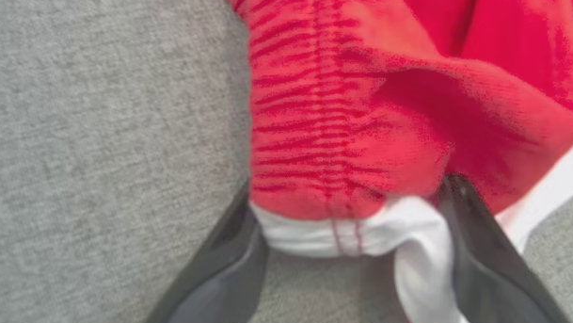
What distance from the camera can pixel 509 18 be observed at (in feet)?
0.316

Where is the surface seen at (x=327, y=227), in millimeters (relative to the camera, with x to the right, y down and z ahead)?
(8, 12, 85)

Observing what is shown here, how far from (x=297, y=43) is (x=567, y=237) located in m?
0.103

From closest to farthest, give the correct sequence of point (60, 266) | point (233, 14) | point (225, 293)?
1. point (225, 293)
2. point (60, 266)
3. point (233, 14)

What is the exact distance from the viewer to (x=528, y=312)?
0.066 meters

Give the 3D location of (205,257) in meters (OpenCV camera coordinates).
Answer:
(-0.014, 0.017, 0.083)

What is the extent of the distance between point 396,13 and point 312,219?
0.043 m

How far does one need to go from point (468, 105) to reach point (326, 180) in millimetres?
31

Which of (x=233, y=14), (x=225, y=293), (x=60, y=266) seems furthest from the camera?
(x=233, y=14)

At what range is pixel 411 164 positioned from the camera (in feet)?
0.280

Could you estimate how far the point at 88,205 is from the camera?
10.6 cm

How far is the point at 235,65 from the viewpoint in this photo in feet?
0.404

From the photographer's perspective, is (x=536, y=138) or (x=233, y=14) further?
(x=233, y=14)

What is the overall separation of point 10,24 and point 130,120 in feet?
0.121

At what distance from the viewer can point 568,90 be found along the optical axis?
89mm

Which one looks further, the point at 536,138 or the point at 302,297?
the point at 302,297

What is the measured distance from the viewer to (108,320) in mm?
99

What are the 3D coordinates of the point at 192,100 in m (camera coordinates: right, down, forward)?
(-0.023, -0.015, 0.118)

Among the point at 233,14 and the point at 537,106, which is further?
the point at 233,14

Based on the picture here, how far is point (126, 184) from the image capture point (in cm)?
10.8

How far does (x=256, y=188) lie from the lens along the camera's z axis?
0.089 meters

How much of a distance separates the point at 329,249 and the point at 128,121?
58 mm
